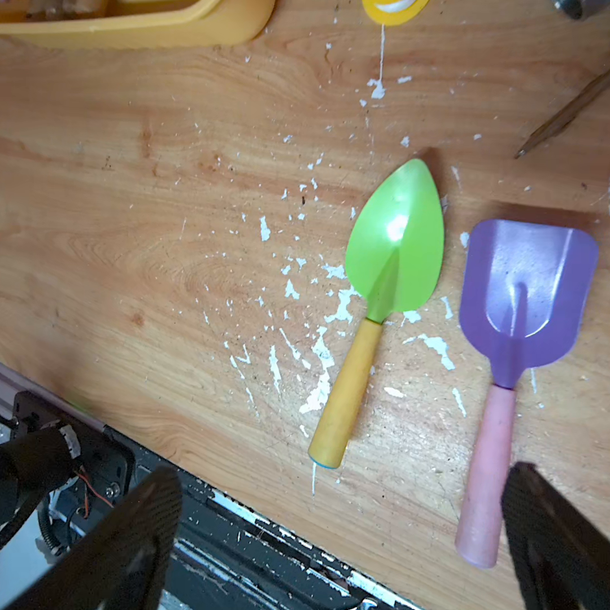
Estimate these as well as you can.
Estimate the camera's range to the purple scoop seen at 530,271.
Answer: around 241 millimeters
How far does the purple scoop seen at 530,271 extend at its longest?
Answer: around 98 millimeters
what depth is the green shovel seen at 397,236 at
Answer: around 280 millimeters
